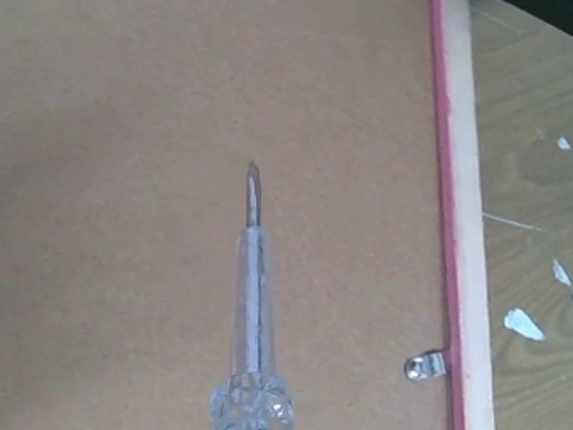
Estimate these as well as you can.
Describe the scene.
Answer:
A screwdriver with a clear plastic handle and sleeve points up over a plain brown board. The board has a pink and white edge on the right, with a small shiny metal clip near the bottom. Beyond the edge is a wood-grain surface with a few pale, worn patches.
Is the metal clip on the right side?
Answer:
Yes, the metal clip is on the right side, near the bottom.
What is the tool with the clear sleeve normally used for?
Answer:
Turning screws
Between the small metal clip at pixel 427,365 and the spot at pixel 548,213, which is further from where the shot was taken?
Answer:
spot at pixel 548,213
Distance from the spot at pixel 285,179 to the small metal clip at pixel 427,365 in inches? Digits only.
Answer:
3
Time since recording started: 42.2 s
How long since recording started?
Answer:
42.2 seconds
